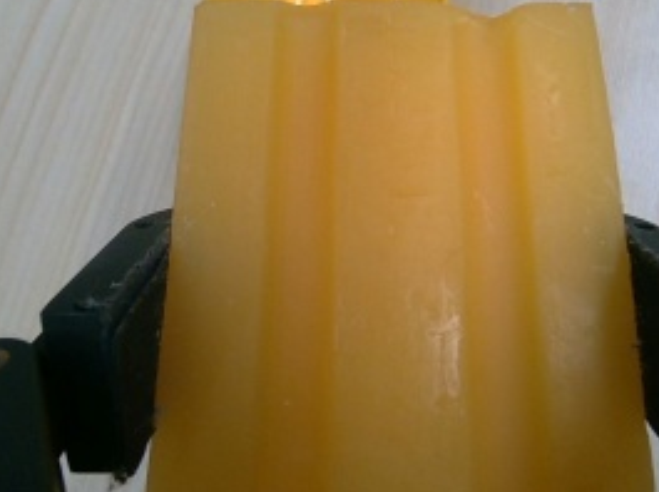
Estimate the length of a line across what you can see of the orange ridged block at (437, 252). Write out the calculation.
Physical size ≈ 6.5 cm
Endpoints: (172, 252), (625, 252)
Size in the image = 625 − 172 = 453 px
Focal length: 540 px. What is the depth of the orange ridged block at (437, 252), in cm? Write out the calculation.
Distance from the camera = focal length × physical size ÷ size in the image = 540 × 6.5 ÷ 453 = 7.7 cm
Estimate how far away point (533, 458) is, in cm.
7.1
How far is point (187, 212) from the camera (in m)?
0.08
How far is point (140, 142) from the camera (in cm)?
22.0
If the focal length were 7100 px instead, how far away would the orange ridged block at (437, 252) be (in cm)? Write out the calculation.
Distance from the camera = focal length × physical size ÷ size in the image = 7100 × 6.5 ÷ 453 = 101.9 cm
